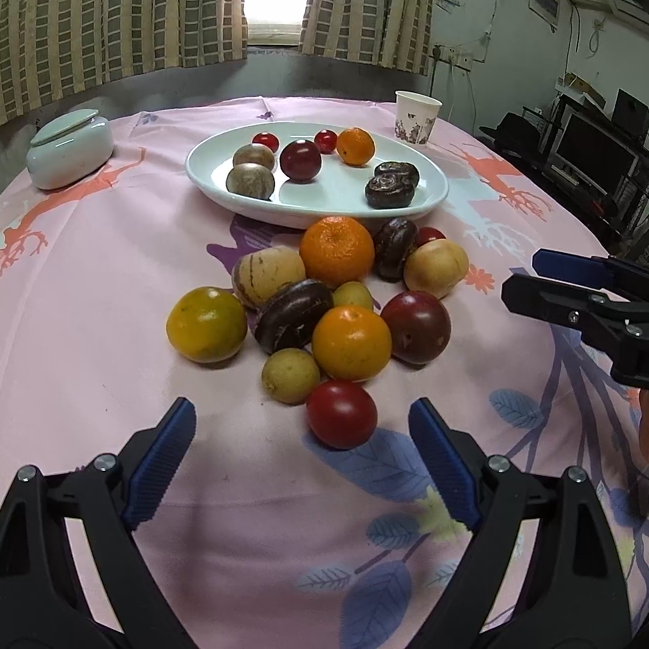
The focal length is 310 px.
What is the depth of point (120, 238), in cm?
21.9
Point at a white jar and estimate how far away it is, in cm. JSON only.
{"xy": [75, 143], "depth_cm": 26.4}
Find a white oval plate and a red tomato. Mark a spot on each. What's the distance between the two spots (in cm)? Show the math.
White oval plate: pixel (335, 190), depth ≈ 27.5 cm
Red tomato: pixel (341, 413), depth ≈ 12.2 cm
Gap in the image plane ≈ 16.2 cm
Depth gap = 27.5 - 12.2 = 15.3 cm
Total distance = √(gap in the image plane² + depth gap²) = √(16.2² + 15.3²) = 22.3 cm
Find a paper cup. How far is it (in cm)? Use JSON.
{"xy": [416, 111], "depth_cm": 34.7}
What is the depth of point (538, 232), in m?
0.273
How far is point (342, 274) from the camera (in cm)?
17.6
